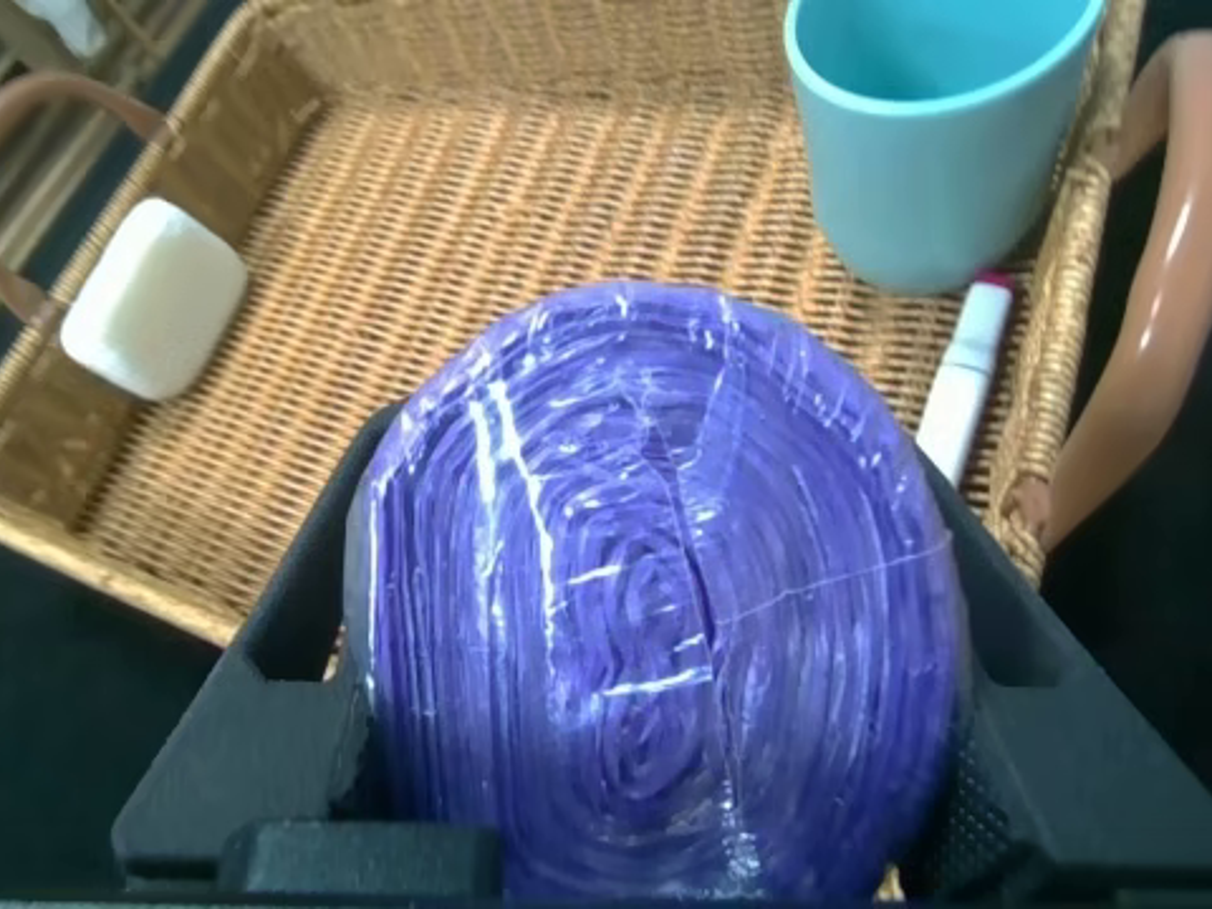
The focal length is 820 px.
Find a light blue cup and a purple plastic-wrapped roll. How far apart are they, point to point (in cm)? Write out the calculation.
Light blue cup: pixel (940, 127), depth ≈ 20.7 cm
Purple plastic-wrapped roll: pixel (660, 582), depth ≈ 8.5 cm
Gap in the image plane ≈ 13.0 cm
Depth gap = 20.7 - 8.5 = 12.2 cm
Straight-line distance = √(gap in the image plane² + depth gap²) = √(13.0² + 12.2²) = 17.8 cm
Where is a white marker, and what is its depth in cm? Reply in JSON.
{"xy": [958, 380], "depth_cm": 25.1}
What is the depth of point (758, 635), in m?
0.084
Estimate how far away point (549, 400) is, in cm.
9.2
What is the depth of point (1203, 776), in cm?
21.0
